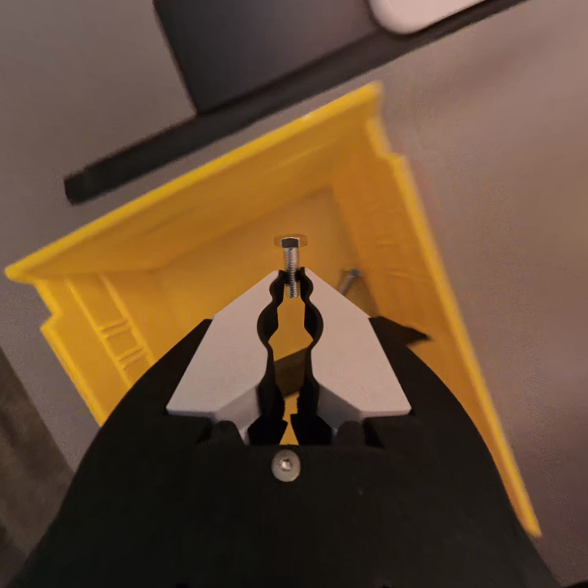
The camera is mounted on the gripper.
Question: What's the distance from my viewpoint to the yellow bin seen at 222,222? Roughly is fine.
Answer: I'd estimate 20 centimeters.

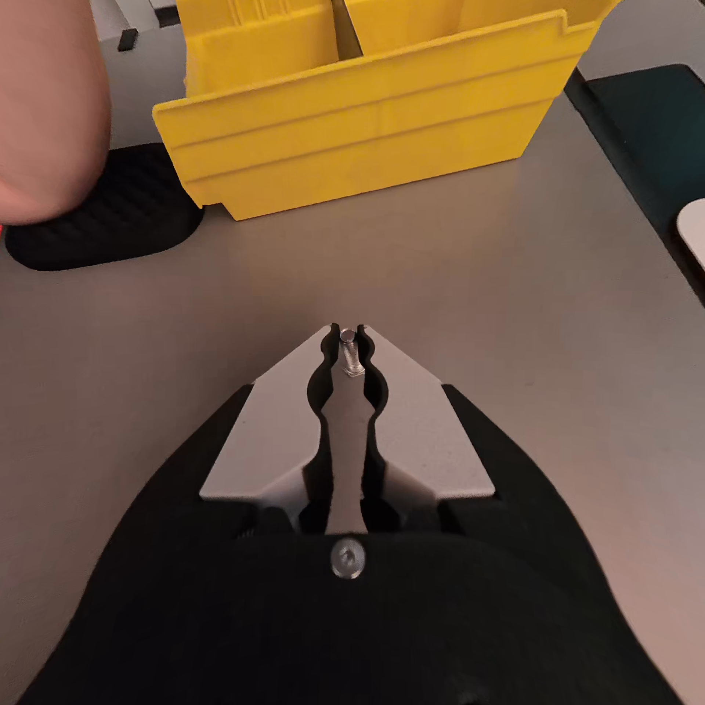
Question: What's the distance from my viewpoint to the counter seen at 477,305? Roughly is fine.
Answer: I'd estimate 22 centimeters.

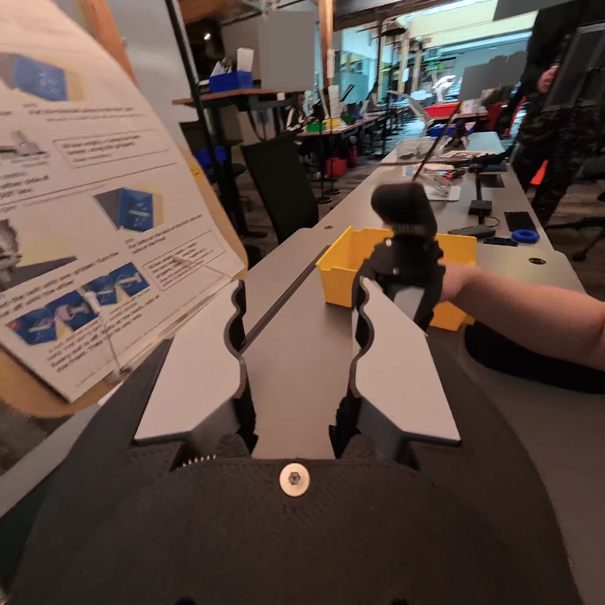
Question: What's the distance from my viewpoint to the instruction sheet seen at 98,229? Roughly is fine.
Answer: I'd estimate 29 centimeters.

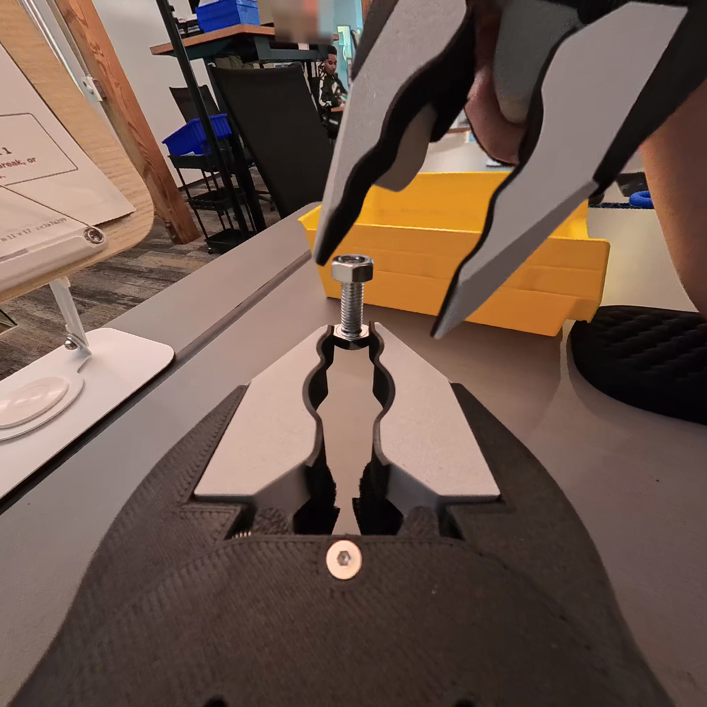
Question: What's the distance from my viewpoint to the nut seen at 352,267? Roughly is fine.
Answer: I'd estimate 11 centimeters.

